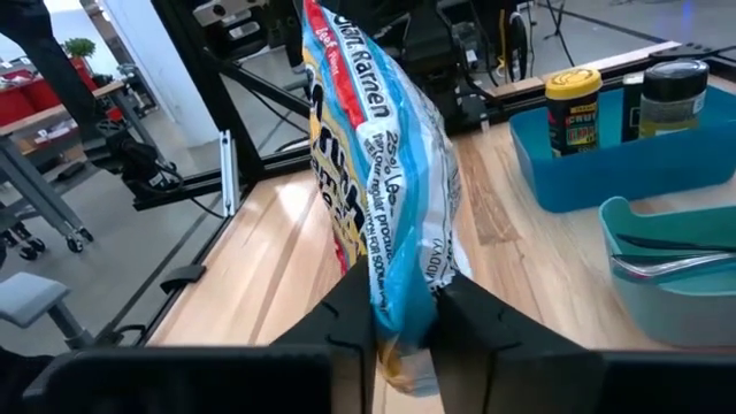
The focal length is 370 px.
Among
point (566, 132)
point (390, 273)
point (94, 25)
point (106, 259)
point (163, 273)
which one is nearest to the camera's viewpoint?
point (390, 273)

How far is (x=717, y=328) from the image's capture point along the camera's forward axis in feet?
0.67

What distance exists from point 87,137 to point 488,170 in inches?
26.86

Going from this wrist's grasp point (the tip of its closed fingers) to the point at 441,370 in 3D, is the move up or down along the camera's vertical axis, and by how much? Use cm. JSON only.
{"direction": "down", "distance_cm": 2.0}

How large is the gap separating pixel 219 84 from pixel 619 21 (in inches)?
167.55

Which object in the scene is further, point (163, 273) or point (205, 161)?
point (205, 161)

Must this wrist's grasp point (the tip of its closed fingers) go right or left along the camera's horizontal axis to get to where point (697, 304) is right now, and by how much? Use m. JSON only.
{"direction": "right", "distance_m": 0.165}

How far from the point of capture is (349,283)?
0.282 feet

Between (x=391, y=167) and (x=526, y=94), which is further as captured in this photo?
(x=526, y=94)

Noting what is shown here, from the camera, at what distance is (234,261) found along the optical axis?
0.49 metres

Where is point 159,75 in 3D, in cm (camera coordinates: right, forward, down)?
(-192.7, 343.2, -123.4)

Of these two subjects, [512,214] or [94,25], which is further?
[94,25]

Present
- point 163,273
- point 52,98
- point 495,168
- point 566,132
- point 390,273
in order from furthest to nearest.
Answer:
point 52,98 > point 163,273 > point 495,168 > point 566,132 > point 390,273

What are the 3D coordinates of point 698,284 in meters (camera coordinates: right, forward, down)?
(0.230, 0.257, 0.053)

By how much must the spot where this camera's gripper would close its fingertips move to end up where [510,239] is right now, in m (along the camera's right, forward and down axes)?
(0.128, 0.256, 0.012)

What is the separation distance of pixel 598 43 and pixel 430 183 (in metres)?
3.91

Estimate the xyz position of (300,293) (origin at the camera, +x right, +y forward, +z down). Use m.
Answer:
(-0.071, 0.393, 0.089)

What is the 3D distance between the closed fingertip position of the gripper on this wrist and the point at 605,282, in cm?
25.7

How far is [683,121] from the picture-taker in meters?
0.33

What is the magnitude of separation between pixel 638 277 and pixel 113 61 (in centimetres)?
522.6

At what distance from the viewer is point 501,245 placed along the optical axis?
362 mm

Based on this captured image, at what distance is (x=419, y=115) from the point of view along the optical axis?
0.09m

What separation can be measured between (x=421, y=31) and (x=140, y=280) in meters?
2.22

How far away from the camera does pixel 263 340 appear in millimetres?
352

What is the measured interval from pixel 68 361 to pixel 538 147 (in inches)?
18.80

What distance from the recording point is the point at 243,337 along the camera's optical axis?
36.4cm

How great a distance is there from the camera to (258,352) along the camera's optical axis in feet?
0.12
